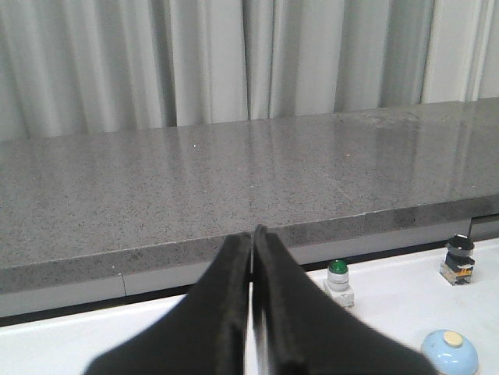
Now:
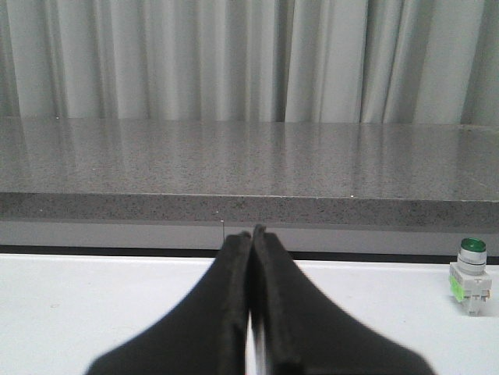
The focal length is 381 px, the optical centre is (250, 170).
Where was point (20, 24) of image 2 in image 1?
out of view
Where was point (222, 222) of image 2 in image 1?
[120, 274]
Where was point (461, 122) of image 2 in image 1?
[335, 110]
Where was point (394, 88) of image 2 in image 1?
[275, 83]
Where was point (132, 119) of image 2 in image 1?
[6, 138]
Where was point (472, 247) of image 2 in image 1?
[337, 270]
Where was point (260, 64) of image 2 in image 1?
[143, 69]
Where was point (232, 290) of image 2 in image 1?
on the gripper
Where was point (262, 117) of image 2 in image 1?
[153, 123]
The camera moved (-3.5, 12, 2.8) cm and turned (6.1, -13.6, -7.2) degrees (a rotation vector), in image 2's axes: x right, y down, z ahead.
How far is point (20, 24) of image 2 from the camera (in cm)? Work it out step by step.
In image 1: out of view, so can't triangulate
Depth by eye ≈ 107.1 cm
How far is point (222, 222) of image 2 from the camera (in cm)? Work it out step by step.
In image 1: (120, 274)
Lens distortion: small
Without the rotation = (120, 274) rotated by (-6.1, 13.6, 7.2) degrees = (198, 301)
Shift in y = 301 - 222 = 79 px
Pixels from centre = 301 - 170 = 131 px
Depth = (focal length × move down - pixels from centre × move ahead) / shift = (381 × 12 - 131 × 2.8) / 79 = (4572 - 366.8) / 79 = 4205.2 / 79 = 53.2 cm
